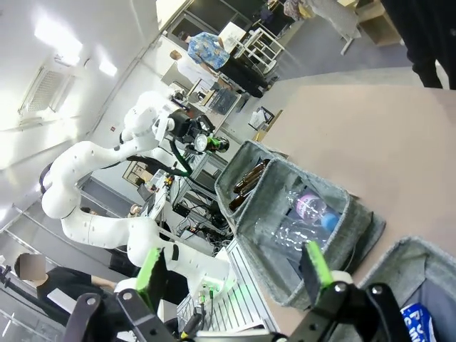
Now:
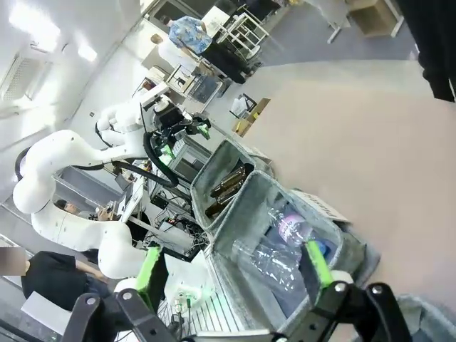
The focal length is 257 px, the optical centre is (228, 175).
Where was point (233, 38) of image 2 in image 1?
[250, 54]
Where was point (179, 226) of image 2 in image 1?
[200, 234]
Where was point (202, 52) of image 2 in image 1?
[220, 67]
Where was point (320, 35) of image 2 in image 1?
[334, 47]
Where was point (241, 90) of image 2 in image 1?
[259, 104]
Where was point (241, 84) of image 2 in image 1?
[259, 98]
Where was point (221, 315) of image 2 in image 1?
[243, 306]
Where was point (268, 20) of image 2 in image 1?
[284, 34]
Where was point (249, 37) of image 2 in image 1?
[265, 52]
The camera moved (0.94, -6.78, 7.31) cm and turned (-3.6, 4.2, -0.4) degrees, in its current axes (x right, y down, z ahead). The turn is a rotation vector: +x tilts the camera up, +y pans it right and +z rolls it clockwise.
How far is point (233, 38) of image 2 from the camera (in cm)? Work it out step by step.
Match in image 1: (250, 54)
Lens distortion: too large to triangulate
Depth by eye ≈ 444.8 cm
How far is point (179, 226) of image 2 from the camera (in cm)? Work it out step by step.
Match in image 1: (200, 234)
Lens distortion: small
Corrected for the turn = (200, 234) rotated by (3.6, -4.2, 0.4) degrees = (181, 217)
Disparity in y = 217 - 226 = -9 px, too small to triangulate
Depth by eye ≈ 249.2 cm
